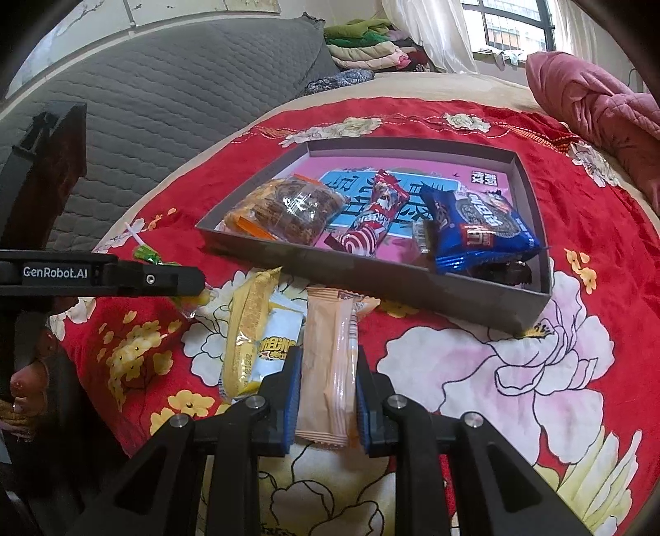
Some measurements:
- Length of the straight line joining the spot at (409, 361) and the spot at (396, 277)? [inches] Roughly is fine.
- 2 inches.
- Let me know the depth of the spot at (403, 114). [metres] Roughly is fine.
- 0.41 metres.
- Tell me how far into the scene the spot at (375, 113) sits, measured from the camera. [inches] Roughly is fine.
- 18 inches.
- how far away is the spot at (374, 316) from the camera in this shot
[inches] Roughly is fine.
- 6 inches.
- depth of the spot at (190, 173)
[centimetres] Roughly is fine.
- 44 centimetres.
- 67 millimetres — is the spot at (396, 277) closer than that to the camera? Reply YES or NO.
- NO.
